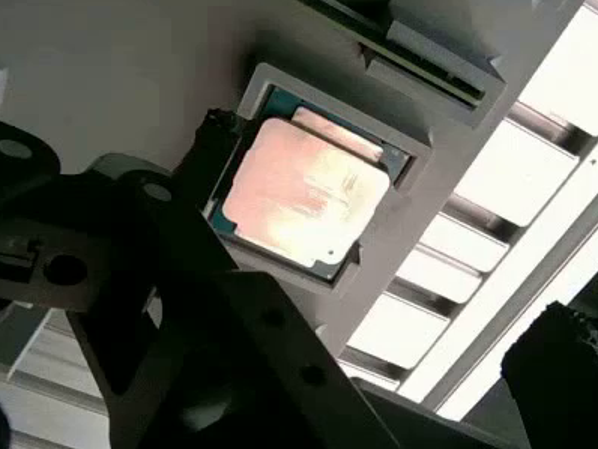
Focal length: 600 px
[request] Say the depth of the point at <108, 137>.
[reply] approx. 20.6cm
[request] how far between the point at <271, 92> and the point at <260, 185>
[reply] approx. 2.7cm
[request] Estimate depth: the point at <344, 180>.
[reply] approx. 18.0cm
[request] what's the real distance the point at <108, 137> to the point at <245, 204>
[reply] approx. 5.6cm
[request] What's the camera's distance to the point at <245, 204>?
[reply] approx. 18.5cm
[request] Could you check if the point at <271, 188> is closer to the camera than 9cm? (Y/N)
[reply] N
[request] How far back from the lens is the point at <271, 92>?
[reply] approx. 17.4cm
